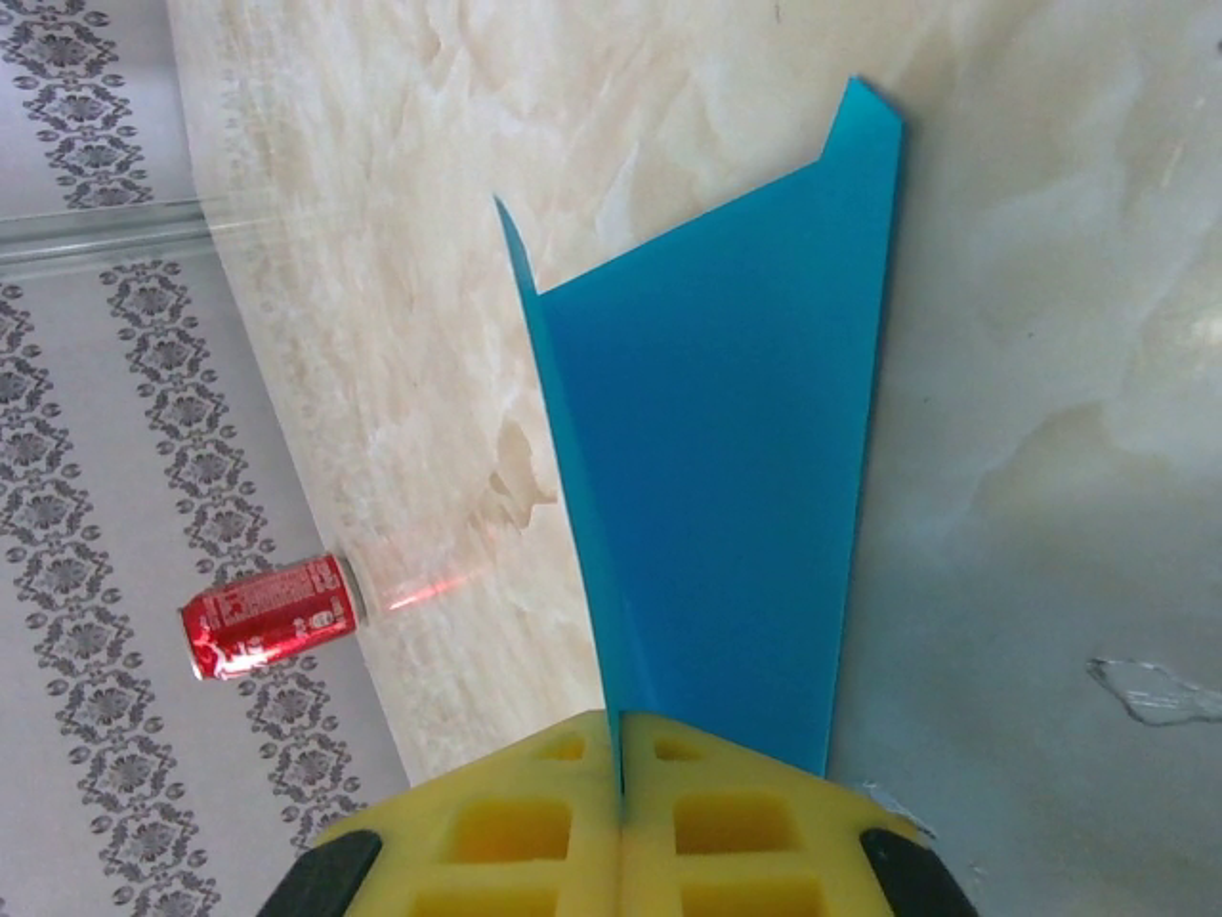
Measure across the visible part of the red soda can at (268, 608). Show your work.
Physical span ≈ 6.2 cm
Endpoints: (259, 576), (283, 658)
Apparent span = √((283 − 259)² + (658 − 576)²) = 85 px
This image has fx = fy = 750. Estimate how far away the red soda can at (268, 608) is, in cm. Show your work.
Distance from the camera = focal length × physical span / apparent span = 750 × 6.2 / 85 = 54.7 cm
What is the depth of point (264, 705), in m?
0.677
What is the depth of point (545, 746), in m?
0.081
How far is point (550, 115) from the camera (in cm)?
14.1
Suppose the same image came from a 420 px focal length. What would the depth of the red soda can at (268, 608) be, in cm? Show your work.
Distance from the camera = focal length × physical span / apparent span = 420 × 6.2 / 85 = 30.6 cm
